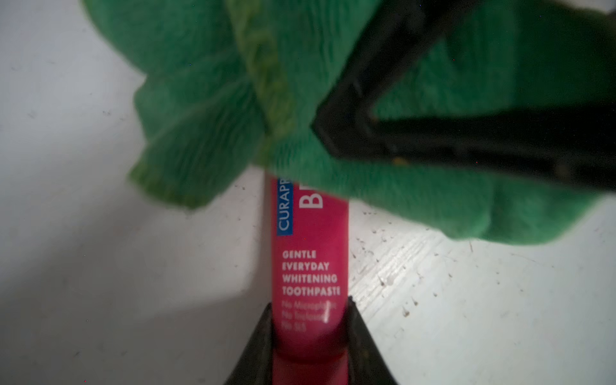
> Tell me the distance from the viewpoint to the red toothpaste tube at (310, 260). (in cm) A rough figure will do.
8 cm.
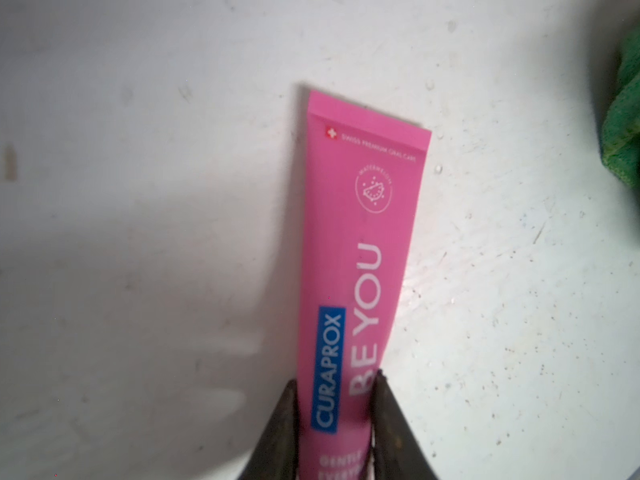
> Tell me the distance from the viewpoint to the pink toothpaste tube at (365, 232). (in cm) A rough figure will do.
8 cm.
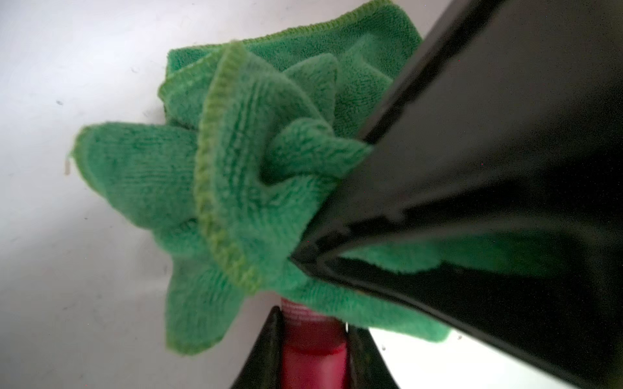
> Tell me the distance from the viewpoint to the spot at (65, 131). (in cm) A rough figure will do.
11 cm.
